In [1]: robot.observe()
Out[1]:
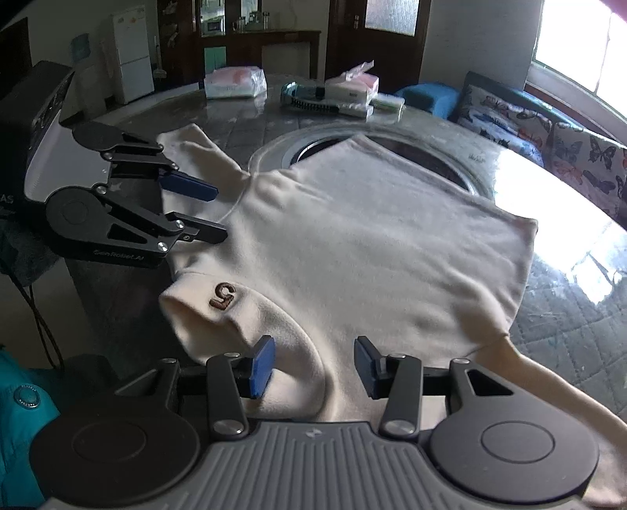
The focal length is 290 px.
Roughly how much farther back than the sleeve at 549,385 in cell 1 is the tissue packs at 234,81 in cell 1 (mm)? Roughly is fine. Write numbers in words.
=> three hundred sixty-seven millimetres
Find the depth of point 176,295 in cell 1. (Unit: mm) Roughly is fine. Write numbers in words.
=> one hundred sixty-two millimetres
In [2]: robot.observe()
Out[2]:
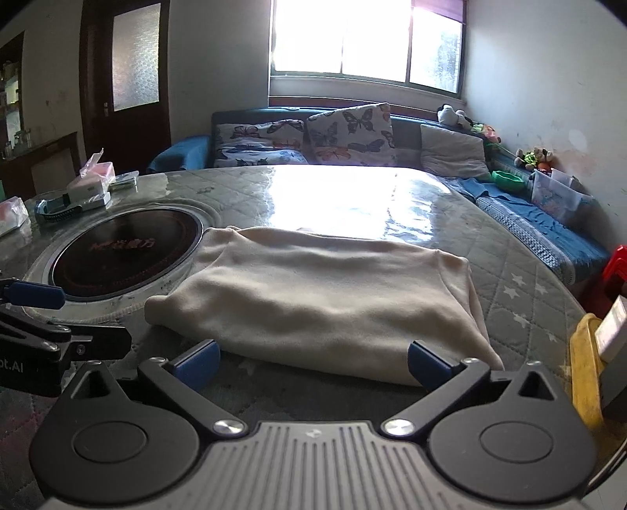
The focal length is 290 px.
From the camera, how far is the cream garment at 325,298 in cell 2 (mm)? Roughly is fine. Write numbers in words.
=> two hundred twenty-three millimetres
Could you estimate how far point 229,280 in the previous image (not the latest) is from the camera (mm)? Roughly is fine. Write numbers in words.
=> two hundred two millimetres
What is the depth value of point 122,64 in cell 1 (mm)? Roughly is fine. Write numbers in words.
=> two thousand three hundred ninety-nine millimetres
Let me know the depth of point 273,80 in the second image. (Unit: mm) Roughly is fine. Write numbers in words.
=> two thousand two hundred forty-eight millimetres
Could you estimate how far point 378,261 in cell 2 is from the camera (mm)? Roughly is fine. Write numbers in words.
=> two hundred fifty-seven millimetres
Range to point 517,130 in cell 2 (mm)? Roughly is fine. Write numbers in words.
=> one thousand eight hundred fifty-one millimetres
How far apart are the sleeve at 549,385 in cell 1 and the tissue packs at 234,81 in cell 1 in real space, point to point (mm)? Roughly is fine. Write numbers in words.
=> seven hundred nine millimetres
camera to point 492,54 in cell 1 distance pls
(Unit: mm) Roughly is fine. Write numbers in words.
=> one thousand two hundred seventy-seven millimetres
